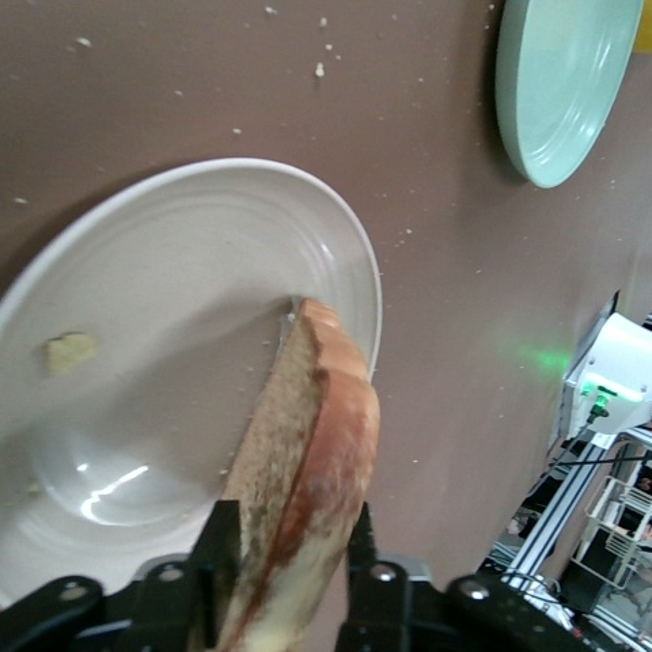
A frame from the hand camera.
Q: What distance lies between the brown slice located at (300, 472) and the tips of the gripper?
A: Around 4 centimeters
